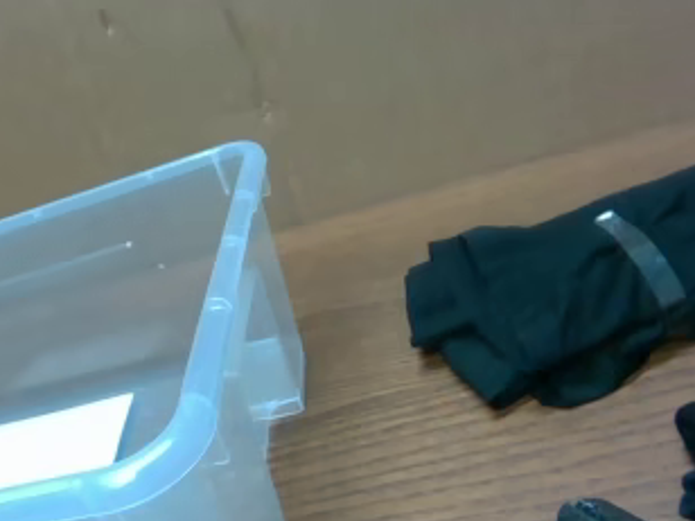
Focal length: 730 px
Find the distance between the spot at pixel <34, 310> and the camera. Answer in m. around 0.460 meters
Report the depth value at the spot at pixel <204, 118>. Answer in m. around 0.610 meters
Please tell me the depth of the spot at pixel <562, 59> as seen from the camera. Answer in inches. around 23.3 inches
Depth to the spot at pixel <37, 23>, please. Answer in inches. around 22.4 inches
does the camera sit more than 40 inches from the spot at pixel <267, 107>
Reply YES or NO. NO
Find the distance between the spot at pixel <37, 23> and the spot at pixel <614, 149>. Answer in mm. around 466 millimeters
